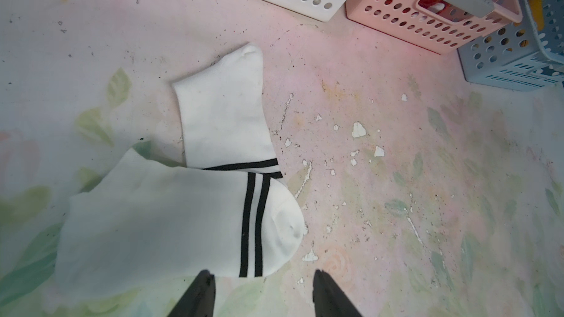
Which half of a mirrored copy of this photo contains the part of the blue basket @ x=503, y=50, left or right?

Left

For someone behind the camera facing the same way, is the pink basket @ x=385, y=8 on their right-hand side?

Yes

